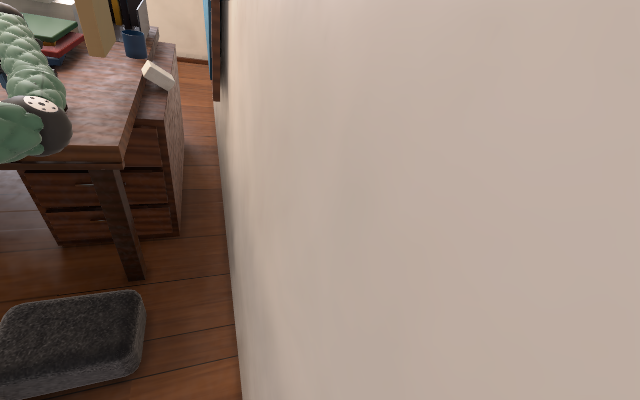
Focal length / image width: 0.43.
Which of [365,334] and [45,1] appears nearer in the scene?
[365,334]

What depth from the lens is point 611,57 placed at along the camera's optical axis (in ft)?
0.241

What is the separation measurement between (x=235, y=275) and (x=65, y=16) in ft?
4.813

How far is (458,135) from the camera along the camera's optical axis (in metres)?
0.119

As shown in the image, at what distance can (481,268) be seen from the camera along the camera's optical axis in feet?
0.365

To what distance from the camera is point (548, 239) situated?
89 mm

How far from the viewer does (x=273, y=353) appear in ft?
1.664

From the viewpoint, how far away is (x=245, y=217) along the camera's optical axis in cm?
80.6

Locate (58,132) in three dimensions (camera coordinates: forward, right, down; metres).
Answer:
(0.571, -0.514, -0.133)

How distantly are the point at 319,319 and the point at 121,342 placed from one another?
1.069m

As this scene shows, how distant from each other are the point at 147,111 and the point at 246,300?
907 mm

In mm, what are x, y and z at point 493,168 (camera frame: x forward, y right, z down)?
(105, 63, -11)

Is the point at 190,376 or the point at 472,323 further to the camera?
the point at 190,376

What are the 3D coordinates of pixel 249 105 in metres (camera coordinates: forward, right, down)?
(0.651, -0.158, -0.212)

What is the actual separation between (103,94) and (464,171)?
4.623 feet

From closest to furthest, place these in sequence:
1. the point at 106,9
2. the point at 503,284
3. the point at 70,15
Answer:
the point at 503,284
the point at 106,9
the point at 70,15

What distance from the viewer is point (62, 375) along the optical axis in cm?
94.8

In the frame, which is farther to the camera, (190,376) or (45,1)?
(45,1)

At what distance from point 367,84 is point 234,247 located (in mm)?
1123

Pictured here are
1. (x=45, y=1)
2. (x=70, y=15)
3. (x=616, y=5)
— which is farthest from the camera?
(x=70, y=15)

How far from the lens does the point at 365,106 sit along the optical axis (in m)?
0.186

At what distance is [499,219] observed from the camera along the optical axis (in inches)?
4.07

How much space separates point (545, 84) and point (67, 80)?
1.566m
